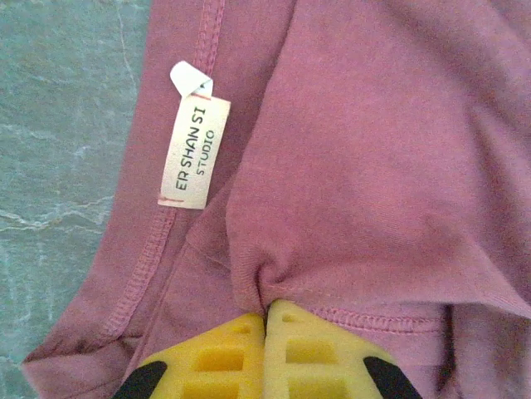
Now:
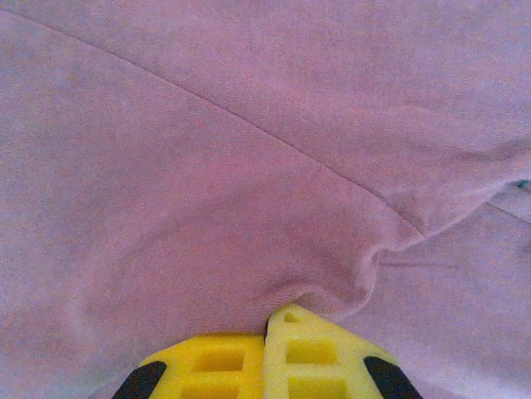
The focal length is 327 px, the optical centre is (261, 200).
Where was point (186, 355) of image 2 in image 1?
on the gripper
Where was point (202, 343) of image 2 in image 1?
on the gripper
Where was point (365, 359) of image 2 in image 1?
on the gripper
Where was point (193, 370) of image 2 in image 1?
on the gripper
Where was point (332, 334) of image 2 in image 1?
on the gripper
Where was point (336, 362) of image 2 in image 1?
on the gripper
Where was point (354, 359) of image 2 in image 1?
on the gripper
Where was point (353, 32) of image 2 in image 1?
out of view
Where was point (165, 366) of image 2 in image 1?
on the gripper
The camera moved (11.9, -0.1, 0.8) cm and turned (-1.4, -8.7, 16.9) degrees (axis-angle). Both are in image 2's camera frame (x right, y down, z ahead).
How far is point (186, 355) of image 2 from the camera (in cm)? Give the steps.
In image 1: it moves with the camera, so can't triangulate
Estimated depth ≈ 6.7 cm
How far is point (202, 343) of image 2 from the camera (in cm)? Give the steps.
In image 1: it moves with the camera, so can't triangulate
Estimated depth ≈ 7.1 cm
